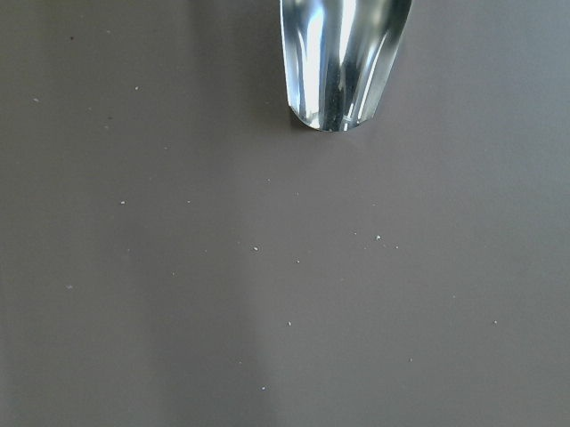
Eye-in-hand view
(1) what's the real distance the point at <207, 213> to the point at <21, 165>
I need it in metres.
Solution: approx. 0.162m
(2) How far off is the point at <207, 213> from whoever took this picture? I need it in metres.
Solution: approx. 0.344m
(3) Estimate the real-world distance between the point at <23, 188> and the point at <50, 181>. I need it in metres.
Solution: approx. 0.024m
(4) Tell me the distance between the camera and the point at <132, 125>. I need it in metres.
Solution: approx. 0.342m
